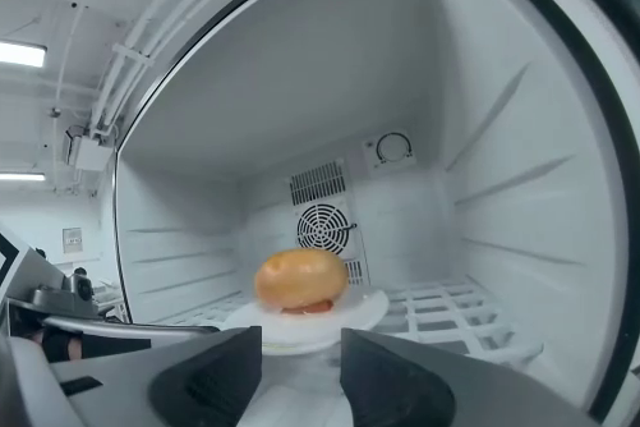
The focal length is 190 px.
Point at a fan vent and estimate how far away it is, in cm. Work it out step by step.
Pixel: (321, 182)
Opposite edges: (290, 190), (343, 175)
Apparent size = √((343 - 290)² + (190 - 175)²) = 55 px
True size ≈ 8.6 cm
Distance = focal length · true size / apparent size = 190 · 8.6 / 55 = 29.7 cm
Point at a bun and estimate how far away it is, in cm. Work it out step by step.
Pixel: (300, 278)
Opposite edges: (295, 250), (306, 306)
Apparent size = √((306 - 295)² + (306 - 250)²) = 57 px
True size ≈ 5.3 cm
Distance = focal length · true size / apparent size = 190 · 5.3 / 57 = 17.7 cm
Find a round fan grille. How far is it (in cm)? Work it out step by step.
Pixel: (323, 228)
Opposite edges: (298, 222), (349, 232)
Apparent size = √((349 - 298)² + (232 - 222)²) = 52 px
True size ≈ 8.0 cm
Distance = focal length · true size / apparent size = 190 · 8.0 / 52 = 29.2 cm
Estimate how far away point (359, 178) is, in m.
0.26
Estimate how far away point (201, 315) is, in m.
0.24
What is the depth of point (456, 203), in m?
0.18
